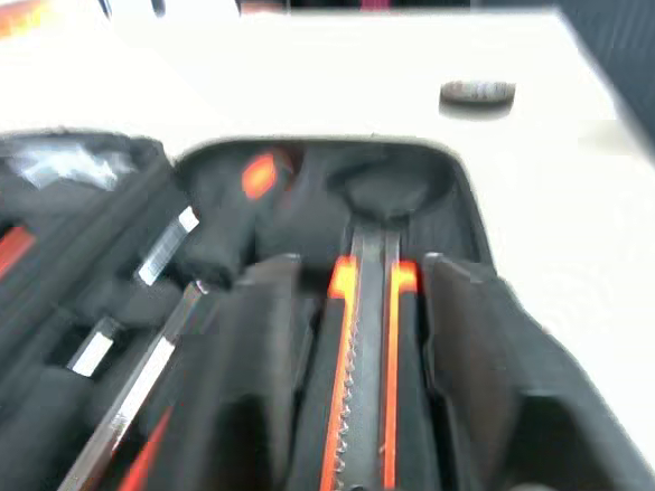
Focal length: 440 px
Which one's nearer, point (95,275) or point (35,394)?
Point (35,394)

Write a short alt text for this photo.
A blurry close-up of a gripper over a black case holding tools with orange and metallic parts, on a white table.

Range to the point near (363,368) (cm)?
13.8 cm

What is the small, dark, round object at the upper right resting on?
The white tabletop

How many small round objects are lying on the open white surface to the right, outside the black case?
There is one.

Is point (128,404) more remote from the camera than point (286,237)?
No

